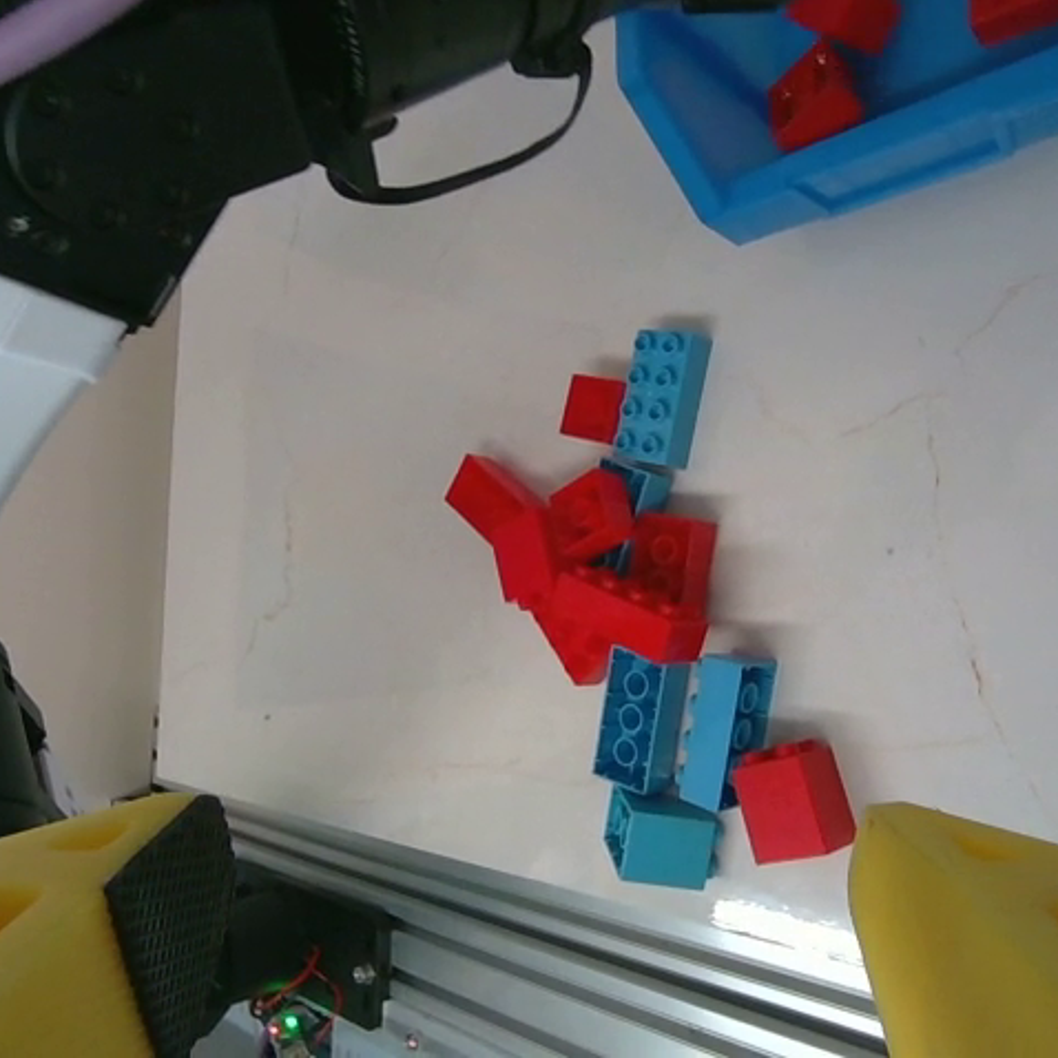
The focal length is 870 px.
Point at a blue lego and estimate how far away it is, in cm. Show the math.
Location: (733, 698)
Edges: (713, 808), (739, 657)
Apparent size = √((739 − 713)² + (808 − 657)²) = 153 px
Physical size ≈ 6.4 cm
Distance from the camera = focal length × physical size ÷ apparent size = 870 × 6.4 ÷ 153 = 36.4 cm
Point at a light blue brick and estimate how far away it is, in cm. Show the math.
Location: (654, 426)
Edges: (649, 464), (675, 329)
Apparent size = √((675 − 649)² + (464 − 329)²) = 137 px
Physical size ≈ 6.4 cm
Distance from the camera = focal length × physical size ÷ apparent size = 870 × 6.4 ÷ 137 = 40.6 cm
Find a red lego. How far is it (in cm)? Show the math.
Location: (791, 793)
Edges: (776, 746), (809, 856)
Apparent size = √((809 − 776)² + (856 − 746)²) = 115 px
Physical size ≈ 4.3 cm
Distance from the camera = focal length × physical size ÷ apparent size = 870 × 4.3 ÷ 115 = 32.5 cm
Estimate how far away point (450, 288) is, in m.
0.550
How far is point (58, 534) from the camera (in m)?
0.798
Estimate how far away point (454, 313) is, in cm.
54.6
